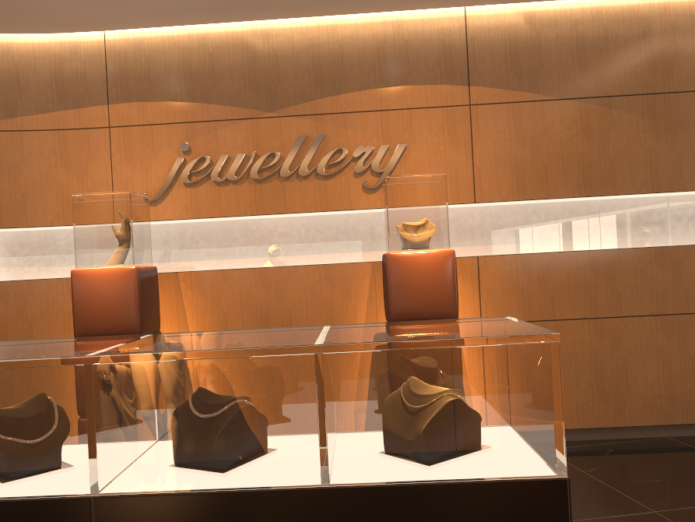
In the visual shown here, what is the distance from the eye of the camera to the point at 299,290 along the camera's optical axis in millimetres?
5298

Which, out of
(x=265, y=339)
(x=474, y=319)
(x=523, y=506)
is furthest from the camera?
(x=474, y=319)

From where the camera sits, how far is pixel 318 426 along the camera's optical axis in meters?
1.80

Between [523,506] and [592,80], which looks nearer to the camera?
[523,506]

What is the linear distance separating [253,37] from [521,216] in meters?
2.47

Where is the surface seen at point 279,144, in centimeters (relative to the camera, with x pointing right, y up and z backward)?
(-53, 89, -531)

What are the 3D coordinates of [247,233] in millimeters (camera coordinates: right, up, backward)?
(-776, 213, -5314)

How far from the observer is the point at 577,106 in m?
5.28

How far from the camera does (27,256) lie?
5.27 m

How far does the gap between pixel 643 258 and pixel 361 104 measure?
2.43 meters

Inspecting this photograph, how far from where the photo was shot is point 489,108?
5286 mm

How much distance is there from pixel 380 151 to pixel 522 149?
42.3 inches

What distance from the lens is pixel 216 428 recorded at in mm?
1810

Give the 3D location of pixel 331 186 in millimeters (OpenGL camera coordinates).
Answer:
(-120, 570, -5300)

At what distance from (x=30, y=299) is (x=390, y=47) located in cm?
337

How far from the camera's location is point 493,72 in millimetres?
5288

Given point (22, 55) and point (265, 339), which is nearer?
point (265, 339)

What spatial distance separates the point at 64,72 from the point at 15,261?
4.96 ft

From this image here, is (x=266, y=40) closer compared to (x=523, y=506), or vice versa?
(x=523, y=506)

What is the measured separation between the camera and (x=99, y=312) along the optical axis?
4.50m

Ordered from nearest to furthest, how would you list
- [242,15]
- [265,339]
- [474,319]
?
[265,339], [474,319], [242,15]

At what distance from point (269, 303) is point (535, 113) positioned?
2.48 metres

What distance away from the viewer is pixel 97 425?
71.4 inches
